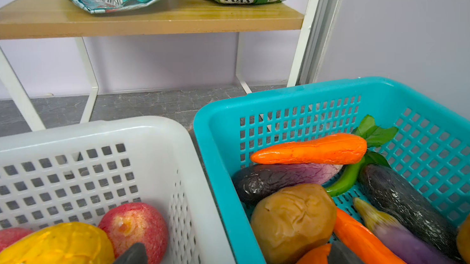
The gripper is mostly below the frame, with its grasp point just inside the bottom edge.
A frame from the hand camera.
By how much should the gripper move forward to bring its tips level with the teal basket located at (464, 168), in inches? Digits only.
4.4
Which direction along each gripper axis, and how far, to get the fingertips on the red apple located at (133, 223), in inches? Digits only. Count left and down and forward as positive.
3.1, 1.8, 2.3
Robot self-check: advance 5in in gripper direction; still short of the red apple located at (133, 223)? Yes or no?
no
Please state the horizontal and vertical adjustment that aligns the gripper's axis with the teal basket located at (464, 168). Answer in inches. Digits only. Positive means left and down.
-9.1, 1.5
